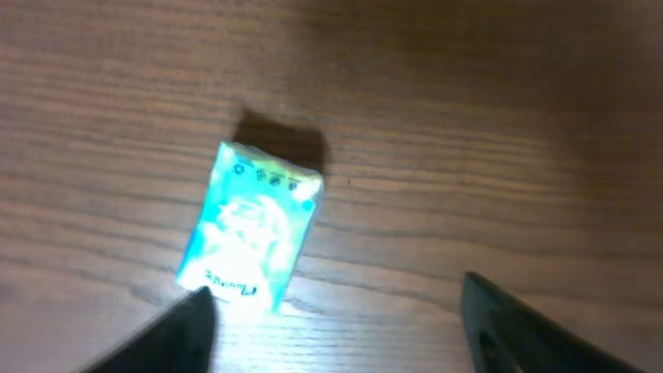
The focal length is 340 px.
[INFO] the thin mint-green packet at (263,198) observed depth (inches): 6.0
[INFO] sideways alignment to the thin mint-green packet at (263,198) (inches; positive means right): -1.2
